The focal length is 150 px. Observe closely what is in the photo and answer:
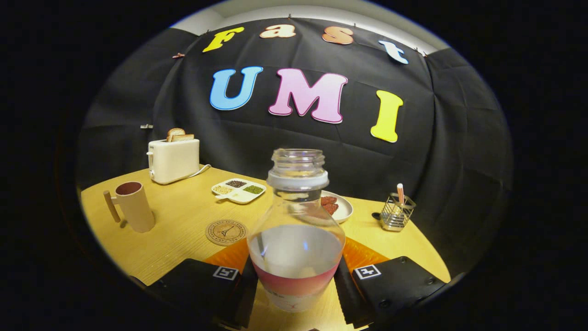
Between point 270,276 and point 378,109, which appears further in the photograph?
point 378,109

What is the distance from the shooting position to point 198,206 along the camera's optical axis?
33.9 cm

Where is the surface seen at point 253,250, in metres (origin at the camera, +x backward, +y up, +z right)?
(-0.080, -0.057, -0.028)

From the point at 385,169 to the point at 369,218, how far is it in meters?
0.381

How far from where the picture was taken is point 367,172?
0.675 metres

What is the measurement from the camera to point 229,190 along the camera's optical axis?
17.17 inches

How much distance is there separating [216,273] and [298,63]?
2.838 ft

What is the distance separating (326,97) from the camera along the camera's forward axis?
609 millimetres

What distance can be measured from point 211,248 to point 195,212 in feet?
0.484

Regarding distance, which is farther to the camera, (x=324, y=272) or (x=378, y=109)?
(x=378, y=109)

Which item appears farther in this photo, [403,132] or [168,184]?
[403,132]

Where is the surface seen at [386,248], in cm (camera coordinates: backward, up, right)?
(-26.1, -20.6, 20.7)

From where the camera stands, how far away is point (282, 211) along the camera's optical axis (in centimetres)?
8.6

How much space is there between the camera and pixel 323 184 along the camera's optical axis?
86 millimetres

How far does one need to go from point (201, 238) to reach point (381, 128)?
2.645 ft

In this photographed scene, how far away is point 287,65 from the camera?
0.581 metres

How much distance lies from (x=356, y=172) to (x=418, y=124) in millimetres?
480

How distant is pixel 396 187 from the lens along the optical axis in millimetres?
675

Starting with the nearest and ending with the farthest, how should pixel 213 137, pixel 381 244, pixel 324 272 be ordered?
1. pixel 324 272
2. pixel 381 244
3. pixel 213 137

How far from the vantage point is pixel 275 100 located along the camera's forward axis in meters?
0.639

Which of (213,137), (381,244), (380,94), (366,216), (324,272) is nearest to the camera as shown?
(324,272)

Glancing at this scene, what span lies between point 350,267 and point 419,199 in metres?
0.844

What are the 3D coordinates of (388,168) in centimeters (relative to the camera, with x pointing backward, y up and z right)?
(-65.7, 1.8, 45.5)
